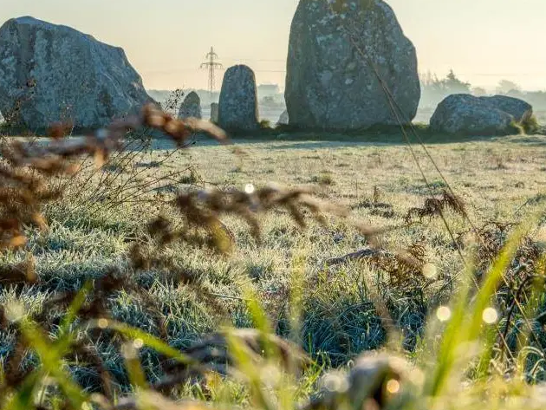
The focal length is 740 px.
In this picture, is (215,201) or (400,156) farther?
(400,156)

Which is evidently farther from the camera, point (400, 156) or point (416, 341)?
point (400, 156)

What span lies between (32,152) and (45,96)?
22.2 m

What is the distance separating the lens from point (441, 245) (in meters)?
5.21

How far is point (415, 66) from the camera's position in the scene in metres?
27.6

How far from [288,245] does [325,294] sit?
181 centimetres

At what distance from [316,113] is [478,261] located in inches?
938

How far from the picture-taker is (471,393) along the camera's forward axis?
126cm

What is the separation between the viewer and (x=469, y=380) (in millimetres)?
2025

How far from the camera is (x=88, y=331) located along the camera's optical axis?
9.57 ft

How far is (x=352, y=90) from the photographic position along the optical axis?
87.7 ft

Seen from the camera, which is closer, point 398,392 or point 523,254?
point 398,392

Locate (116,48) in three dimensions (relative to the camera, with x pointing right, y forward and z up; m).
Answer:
(-5.32, 25.05, 5.30)

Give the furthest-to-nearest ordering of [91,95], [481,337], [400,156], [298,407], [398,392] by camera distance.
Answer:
1. [91,95]
2. [400,156]
3. [481,337]
4. [298,407]
5. [398,392]

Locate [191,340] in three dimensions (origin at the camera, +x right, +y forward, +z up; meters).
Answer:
(-0.33, 3.02, -0.56)

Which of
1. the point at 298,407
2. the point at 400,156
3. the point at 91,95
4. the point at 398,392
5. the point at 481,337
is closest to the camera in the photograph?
the point at 398,392

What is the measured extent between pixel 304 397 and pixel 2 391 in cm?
82

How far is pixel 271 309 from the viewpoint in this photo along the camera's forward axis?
3.34 metres

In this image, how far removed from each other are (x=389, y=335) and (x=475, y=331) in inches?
76.4

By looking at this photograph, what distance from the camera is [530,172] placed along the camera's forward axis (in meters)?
12.9

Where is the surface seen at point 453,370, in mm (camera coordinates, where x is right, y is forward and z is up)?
(251, 1035, -230)

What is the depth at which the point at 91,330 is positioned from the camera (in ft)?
9.47

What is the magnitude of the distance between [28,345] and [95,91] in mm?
21232
